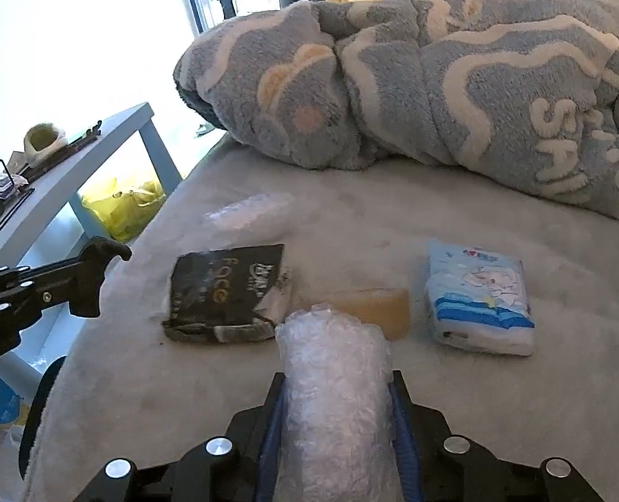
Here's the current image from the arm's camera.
<question>distance camera the spot at (186, 428)
Answer in mm. Roughly is fine.</question>
<answer>140 mm</answer>
<question>What's the depth to the spot at (438, 25), in mm? Roughly is fine.</question>
<answer>247 mm</answer>
<question>Quick sanity check: the spot at (428, 214) more than 200 mm out from the camera?</question>
<answer>yep</answer>
